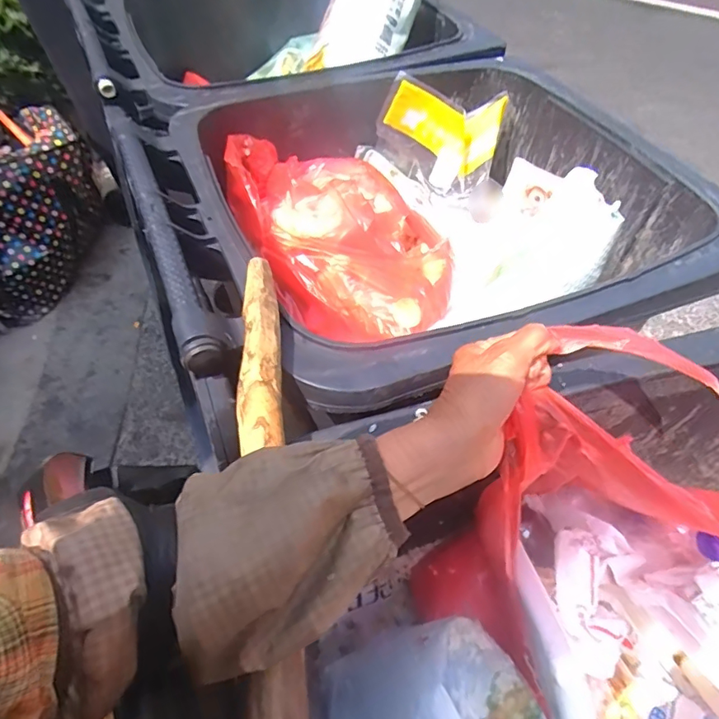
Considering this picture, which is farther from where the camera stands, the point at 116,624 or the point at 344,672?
the point at 344,672

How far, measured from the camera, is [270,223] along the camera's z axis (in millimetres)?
713

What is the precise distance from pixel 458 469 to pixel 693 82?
2443 millimetres

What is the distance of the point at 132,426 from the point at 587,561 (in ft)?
4.439

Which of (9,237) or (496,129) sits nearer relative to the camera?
(496,129)

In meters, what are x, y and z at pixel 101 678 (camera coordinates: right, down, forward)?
(-0.118, 0.145, 0.230)

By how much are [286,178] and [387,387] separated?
0.396 metres

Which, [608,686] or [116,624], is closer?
[116,624]

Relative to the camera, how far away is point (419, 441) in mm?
296

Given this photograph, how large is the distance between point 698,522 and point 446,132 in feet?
2.242

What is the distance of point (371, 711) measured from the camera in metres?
0.405

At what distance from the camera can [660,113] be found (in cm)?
212.9

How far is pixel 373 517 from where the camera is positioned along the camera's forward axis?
0.286 m

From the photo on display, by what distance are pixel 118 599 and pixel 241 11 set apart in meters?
1.275

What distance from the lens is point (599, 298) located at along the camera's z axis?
50.9 centimetres

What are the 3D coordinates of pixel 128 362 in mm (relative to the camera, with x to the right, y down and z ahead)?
(-750, 9, 1634)

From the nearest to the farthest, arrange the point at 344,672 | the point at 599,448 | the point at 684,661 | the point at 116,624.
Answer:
the point at 116,624
the point at 599,448
the point at 344,672
the point at 684,661

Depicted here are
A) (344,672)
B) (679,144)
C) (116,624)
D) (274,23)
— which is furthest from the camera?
(679,144)

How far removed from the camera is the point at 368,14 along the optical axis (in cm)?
86.3

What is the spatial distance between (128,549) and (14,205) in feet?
4.864

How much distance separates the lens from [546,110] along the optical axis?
79.2 cm

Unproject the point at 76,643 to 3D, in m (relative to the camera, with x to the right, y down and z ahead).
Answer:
(-0.132, 0.132, 0.234)

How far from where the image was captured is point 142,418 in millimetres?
1504
